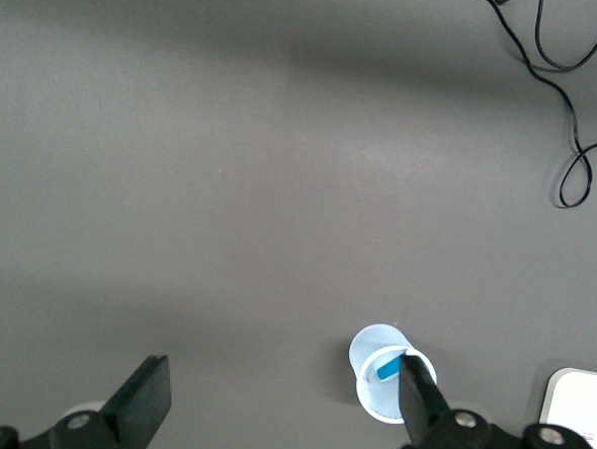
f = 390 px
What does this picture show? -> Two dark gripper fingers reach over a plain grey surface, with a pale blue and white object held at one fingertip, a looped black cable at the upper right and part of a white object at the lower right.
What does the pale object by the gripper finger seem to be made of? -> It looks like plastic.
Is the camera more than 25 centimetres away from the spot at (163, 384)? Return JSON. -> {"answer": false}
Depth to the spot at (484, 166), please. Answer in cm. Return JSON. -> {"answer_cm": 51.4}
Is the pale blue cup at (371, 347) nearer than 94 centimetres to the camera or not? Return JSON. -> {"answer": true}
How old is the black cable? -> Can't tell from the photo.
